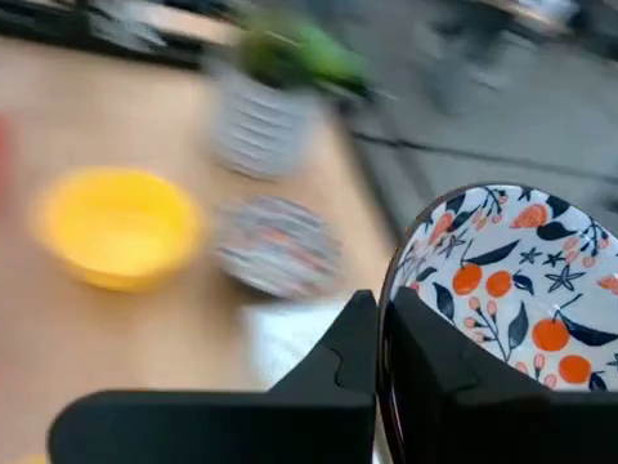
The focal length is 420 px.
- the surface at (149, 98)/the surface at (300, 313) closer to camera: The surface at (300, 313)
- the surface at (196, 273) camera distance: 41.1 centimeters
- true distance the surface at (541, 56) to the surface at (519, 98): 156.2 centimeters
